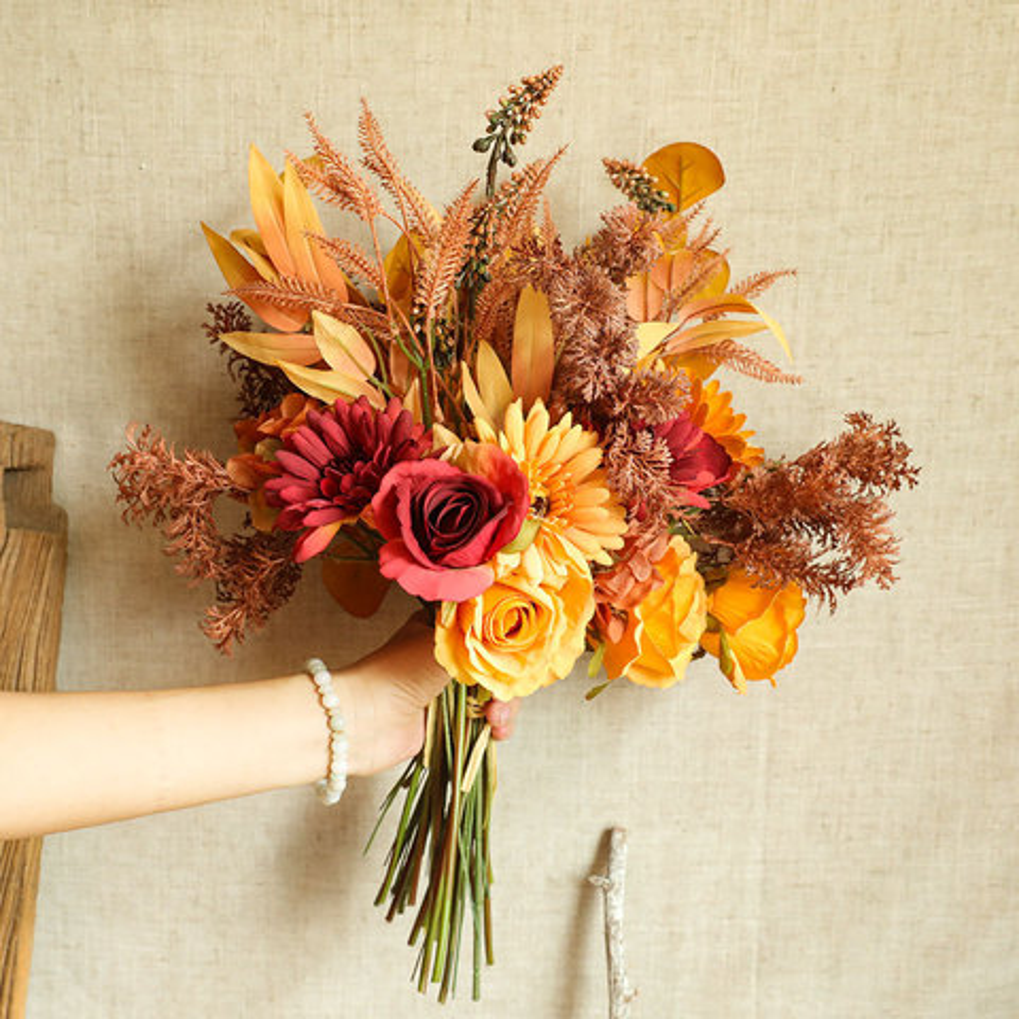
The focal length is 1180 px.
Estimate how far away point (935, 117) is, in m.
0.61
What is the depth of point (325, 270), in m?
0.53
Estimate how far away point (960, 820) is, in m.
0.65
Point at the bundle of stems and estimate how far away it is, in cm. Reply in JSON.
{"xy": [446, 839], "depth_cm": 55.7}
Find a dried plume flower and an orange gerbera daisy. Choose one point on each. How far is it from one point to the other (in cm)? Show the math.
Dried plume flower: at (200, 536), depth ~ 51.0 cm
Orange gerbera daisy: at (561, 480), depth ~ 47.7 cm
Gap in the image plane ~ 15.6 cm
Depth gap = 51.0 - 47.7 = 3.3 cm
Straight-line distance = sqrt(gap in the image plane**2 + depth gap**2) = sqrt(15.6**2 + 3.3**2) = 15.9 cm
